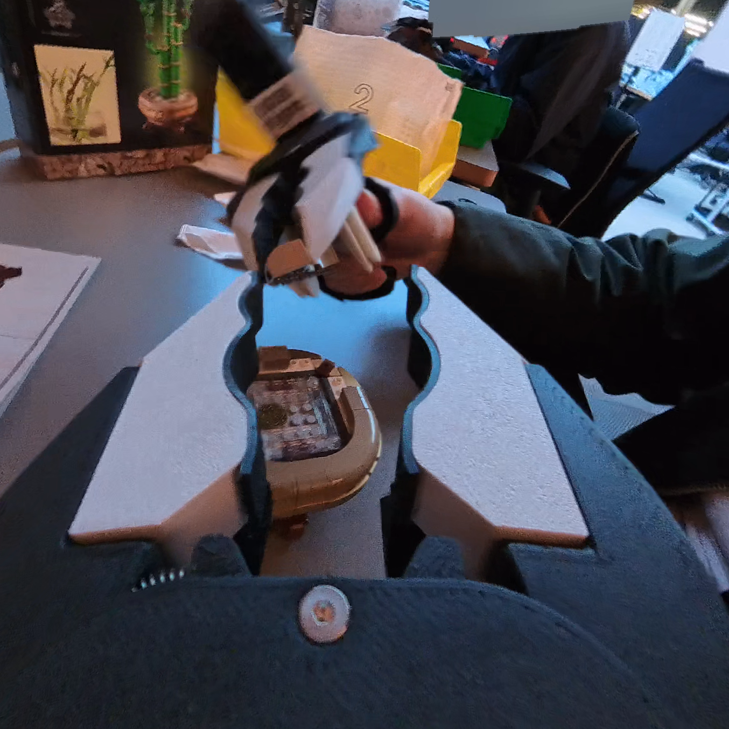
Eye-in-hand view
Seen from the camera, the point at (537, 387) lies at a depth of 9.0 cm.
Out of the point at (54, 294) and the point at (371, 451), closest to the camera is the point at (371, 451).
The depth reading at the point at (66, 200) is 37.5 cm.
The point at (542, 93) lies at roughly 89.6 cm from the camera.
